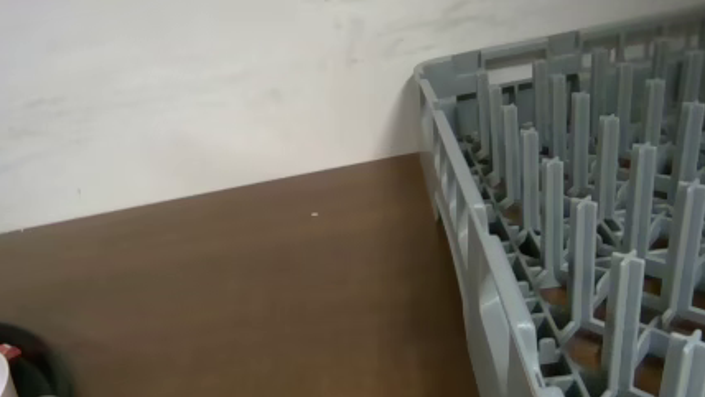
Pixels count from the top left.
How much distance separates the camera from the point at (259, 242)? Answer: Roughly 50.4 cm.
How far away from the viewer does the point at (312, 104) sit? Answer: Roughly 59.1 cm.
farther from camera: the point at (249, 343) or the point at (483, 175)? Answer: The point at (483, 175).
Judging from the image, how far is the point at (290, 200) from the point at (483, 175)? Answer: Roughly 20.0 cm.
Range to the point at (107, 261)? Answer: Roughly 52.7 cm.
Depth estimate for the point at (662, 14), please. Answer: Roughly 55.6 cm.
